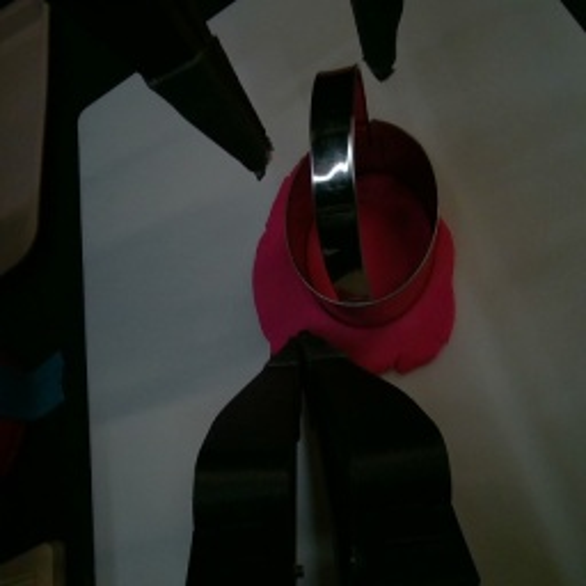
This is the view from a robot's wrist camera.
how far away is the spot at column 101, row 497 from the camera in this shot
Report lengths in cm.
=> around 17.3 cm
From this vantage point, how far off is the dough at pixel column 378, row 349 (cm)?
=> around 14.1 cm
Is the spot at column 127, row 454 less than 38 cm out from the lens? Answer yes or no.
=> yes
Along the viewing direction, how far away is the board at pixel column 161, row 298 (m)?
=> around 0.197 m
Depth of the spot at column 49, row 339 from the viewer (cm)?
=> around 21.0 cm
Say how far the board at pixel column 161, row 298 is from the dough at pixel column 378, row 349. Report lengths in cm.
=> around 12.1 cm
